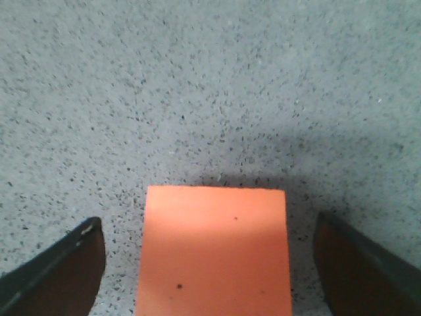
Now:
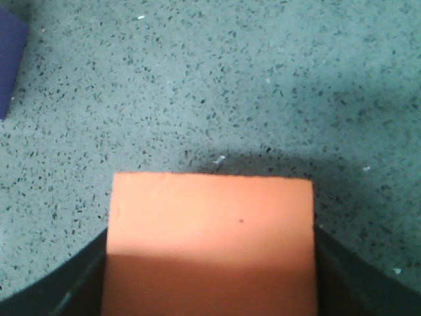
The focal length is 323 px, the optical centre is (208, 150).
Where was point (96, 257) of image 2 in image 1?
on the gripper
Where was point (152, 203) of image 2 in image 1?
moved
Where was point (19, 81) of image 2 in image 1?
out of view
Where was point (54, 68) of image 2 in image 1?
out of view
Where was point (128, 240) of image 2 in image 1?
moved
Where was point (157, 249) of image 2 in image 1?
moved
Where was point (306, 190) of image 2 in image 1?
moved
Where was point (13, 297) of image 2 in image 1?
on the gripper
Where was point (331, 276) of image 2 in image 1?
on the gripper
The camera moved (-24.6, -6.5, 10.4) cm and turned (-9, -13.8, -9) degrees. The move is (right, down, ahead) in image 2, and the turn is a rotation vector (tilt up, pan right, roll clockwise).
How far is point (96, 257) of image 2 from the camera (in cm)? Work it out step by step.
Same point in image 1: it moves with the camera, so can't triangulate
Estimated depth ≈ 8.2 cm
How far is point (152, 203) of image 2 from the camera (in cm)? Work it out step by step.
Same point in image 1: it moved, so can't triangulate
Estimated depth ≈ 9.1 cm
